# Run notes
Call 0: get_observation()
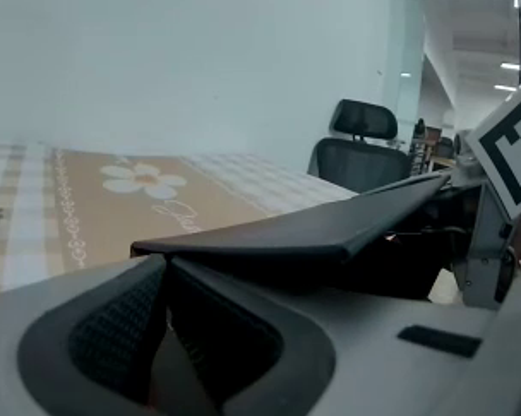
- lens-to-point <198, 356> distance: 102 millimetres
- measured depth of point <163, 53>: 534 millimetres
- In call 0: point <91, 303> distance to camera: 66 millimetres
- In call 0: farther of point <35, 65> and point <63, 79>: Point <63, 79>
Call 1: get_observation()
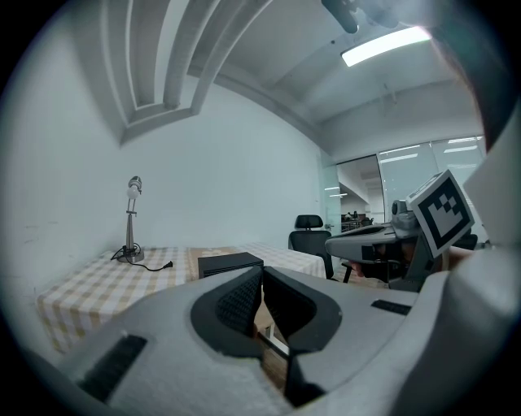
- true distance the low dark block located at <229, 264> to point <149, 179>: 812 millimetres
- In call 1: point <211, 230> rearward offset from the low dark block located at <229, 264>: 539 millimetres
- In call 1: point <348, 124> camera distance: 2080 millimetres
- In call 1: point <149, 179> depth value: 663 millimetres
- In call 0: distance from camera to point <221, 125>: 774 millimetres
